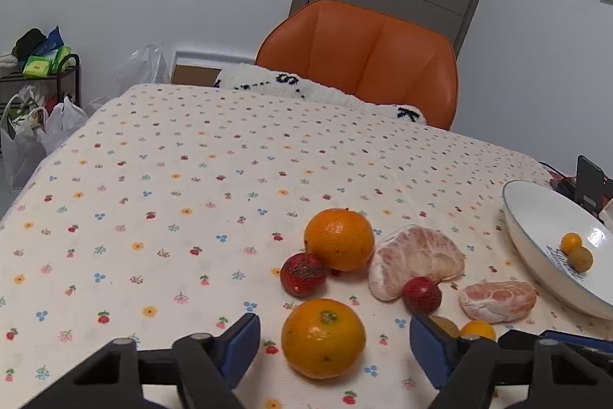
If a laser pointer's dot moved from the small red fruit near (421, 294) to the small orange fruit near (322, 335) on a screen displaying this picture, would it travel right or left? left
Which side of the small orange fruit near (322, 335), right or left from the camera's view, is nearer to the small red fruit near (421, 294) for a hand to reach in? right
